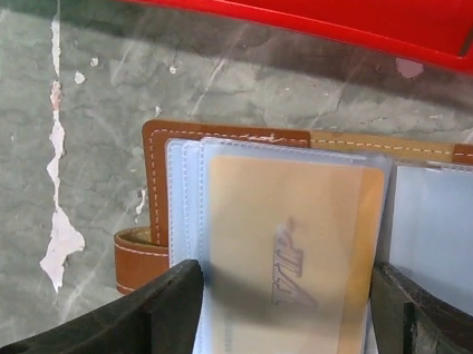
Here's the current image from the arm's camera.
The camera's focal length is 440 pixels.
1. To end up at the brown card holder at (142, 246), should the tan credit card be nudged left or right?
left
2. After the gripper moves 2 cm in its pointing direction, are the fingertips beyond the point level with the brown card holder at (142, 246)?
yes
